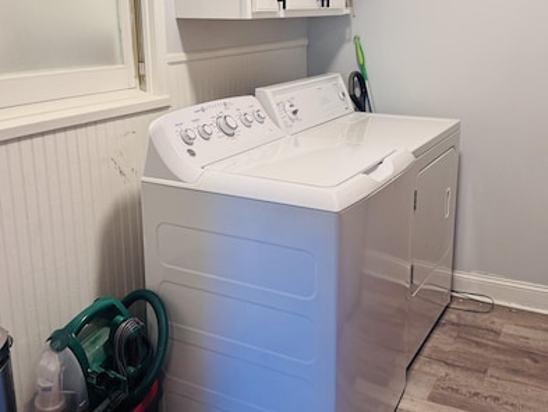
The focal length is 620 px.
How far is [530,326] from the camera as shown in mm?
2703

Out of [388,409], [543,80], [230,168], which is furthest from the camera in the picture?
[543,80]

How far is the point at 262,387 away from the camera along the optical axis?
70.1 inches

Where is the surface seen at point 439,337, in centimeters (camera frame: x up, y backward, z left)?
(-54, -263, -69)

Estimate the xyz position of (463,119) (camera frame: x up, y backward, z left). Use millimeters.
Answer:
(388, -2760, -850)

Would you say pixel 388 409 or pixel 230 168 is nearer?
pixel 230 168

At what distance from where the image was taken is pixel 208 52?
2.34m

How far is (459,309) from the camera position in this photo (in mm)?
2860

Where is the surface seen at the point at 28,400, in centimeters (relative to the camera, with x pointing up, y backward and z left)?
(-51, -170, 65)

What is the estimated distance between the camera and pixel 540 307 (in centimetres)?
281

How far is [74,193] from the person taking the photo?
6.10 ft

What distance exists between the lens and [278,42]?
279 centimetres

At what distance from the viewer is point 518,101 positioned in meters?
2.64

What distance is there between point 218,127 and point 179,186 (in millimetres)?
286

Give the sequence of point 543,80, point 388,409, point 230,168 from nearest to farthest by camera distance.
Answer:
1. point 230,168
2. point 388,409
3. point 543,80

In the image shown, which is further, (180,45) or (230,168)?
(180,45)

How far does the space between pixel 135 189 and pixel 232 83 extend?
2.23 feet

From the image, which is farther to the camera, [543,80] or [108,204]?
[543,80]

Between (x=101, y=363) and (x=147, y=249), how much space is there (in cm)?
34

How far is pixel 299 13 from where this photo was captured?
2.31 meters

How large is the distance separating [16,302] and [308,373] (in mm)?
821

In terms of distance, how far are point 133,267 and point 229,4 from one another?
3.11 feet

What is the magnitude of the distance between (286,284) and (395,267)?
1.55 ft
